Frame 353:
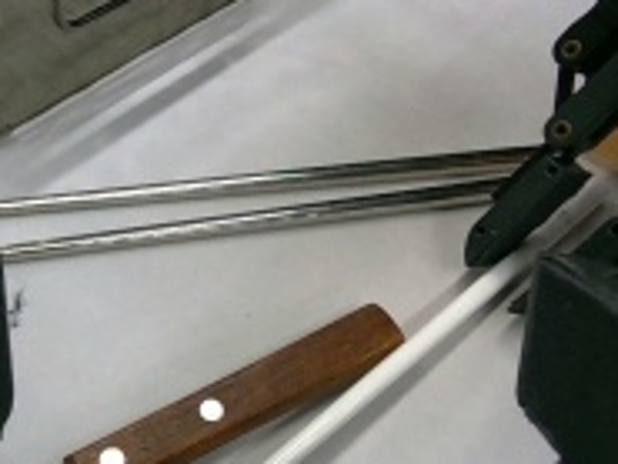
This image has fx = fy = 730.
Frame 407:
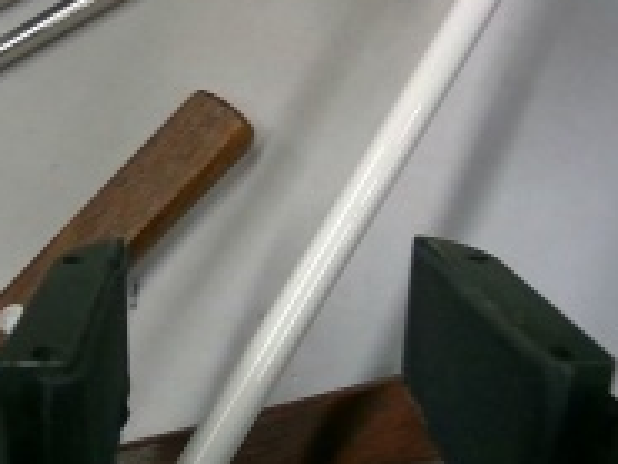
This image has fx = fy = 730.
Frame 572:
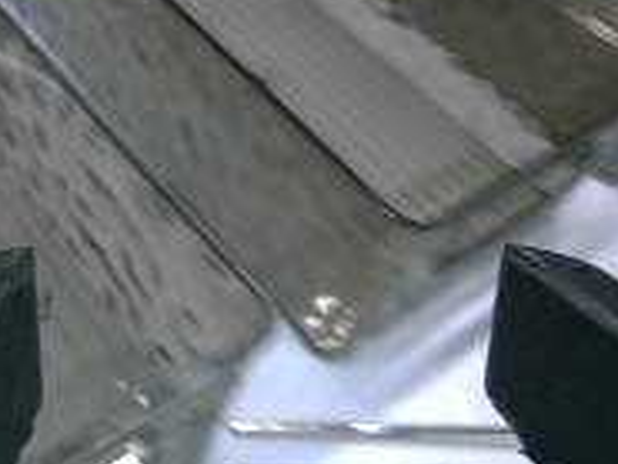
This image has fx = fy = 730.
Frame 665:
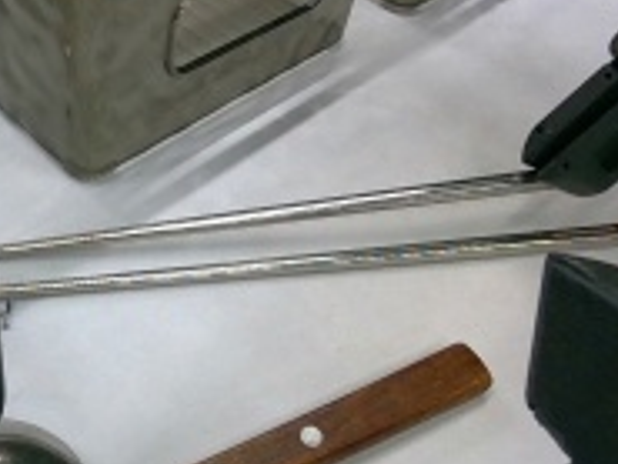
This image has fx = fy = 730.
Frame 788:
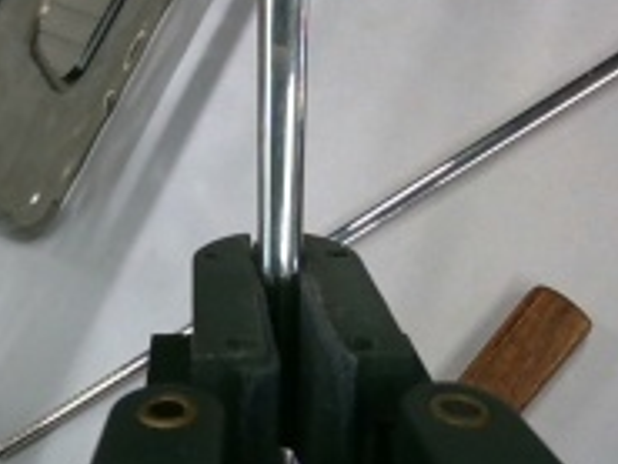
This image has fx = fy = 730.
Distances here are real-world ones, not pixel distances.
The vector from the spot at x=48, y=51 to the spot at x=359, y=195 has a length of four inches.
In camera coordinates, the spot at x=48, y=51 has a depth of six inches.
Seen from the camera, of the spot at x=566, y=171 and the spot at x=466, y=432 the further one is the spot at x=566, y=171.
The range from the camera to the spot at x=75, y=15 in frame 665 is eight inches.
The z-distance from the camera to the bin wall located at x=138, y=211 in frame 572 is eight inches.
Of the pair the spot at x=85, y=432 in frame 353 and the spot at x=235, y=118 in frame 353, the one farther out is the spot at x=235, y=118 in frame 353.
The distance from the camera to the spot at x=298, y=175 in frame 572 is nine inches.
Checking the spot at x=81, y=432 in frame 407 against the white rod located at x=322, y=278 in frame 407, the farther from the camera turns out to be the white rod located at x=322, y=278 in frame 407.
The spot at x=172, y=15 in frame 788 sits eight inches from the camera.
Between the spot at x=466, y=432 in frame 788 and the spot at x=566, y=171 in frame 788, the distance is six inches.
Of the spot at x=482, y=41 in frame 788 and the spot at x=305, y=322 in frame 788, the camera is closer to the spot at x=305, y=322 in frame 788.
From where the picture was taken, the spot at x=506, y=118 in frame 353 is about twelve inches away.
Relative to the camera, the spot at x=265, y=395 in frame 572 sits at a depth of ten inches.
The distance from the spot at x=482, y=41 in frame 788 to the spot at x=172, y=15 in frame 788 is four inches.
